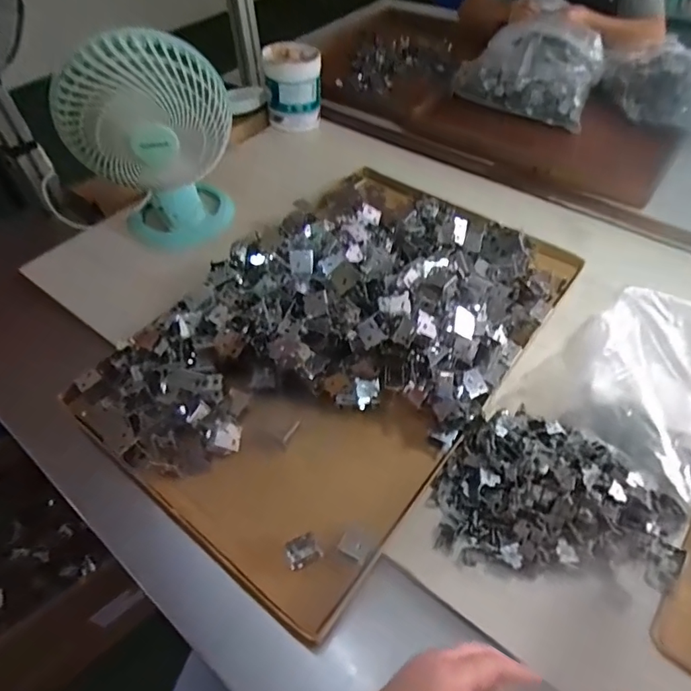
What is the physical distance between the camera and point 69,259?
987 mm

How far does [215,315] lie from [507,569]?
447 mm

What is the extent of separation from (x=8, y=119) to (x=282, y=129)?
2.004 feet

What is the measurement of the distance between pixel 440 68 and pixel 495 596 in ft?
4.180

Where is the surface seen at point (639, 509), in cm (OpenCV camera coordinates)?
(30.8, 17.2, 50.1)

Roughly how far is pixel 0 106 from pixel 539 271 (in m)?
1.178

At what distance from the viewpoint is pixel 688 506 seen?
18.93 inches

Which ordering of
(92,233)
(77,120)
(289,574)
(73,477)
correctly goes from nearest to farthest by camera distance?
1. (289,574)
2. (77,120)
3. (92,233)
4. (73,477)

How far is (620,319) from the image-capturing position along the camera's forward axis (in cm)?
55.7

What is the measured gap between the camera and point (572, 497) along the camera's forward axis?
1.638 ft

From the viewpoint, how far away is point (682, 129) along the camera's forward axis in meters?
1.009

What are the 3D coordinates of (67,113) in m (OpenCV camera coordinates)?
(-0.383, -0.321, 0.686)

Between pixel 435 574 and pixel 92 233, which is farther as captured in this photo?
pixel 92 233

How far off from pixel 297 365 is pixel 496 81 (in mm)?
868

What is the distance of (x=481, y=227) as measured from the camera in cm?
76.2

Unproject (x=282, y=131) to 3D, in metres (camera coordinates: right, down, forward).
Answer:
(-0.150, -0.514, 1.178)

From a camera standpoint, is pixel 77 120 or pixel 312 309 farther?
pixel 77 120

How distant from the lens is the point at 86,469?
117.2 cm

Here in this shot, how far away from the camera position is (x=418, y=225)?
754 millimetres

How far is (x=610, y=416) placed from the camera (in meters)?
0.538

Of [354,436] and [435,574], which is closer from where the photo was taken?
[435,574]

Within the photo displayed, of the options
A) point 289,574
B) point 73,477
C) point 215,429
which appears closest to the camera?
point 289,574

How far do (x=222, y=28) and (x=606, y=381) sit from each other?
1246mm
